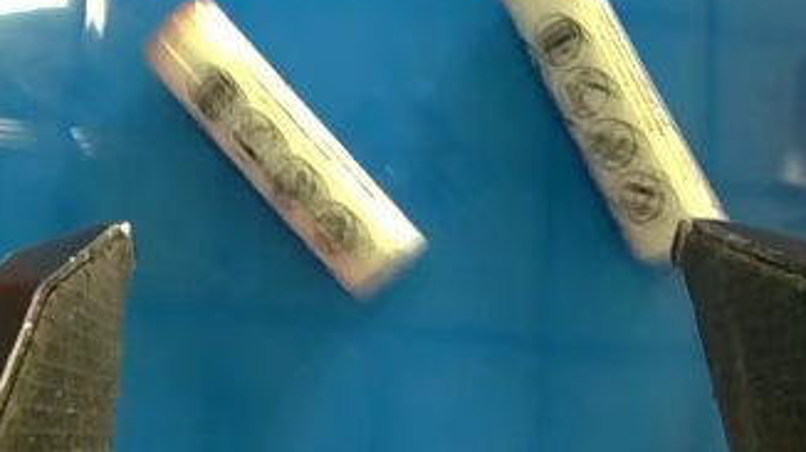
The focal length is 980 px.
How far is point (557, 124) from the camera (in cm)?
15.8
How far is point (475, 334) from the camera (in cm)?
15.1
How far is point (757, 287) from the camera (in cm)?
8.5
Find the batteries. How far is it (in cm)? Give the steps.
Location: (290, 179)
Opposite edges: (169, 21), (396, 276)
Apparent span = √((396 - 169)² + (276 - 21)²) = 341 px
Actual span ≈ 5.1 cm
Distance = focal length · actual span / apparent span = 980 · 5.1 / 341 = 14.7 cm
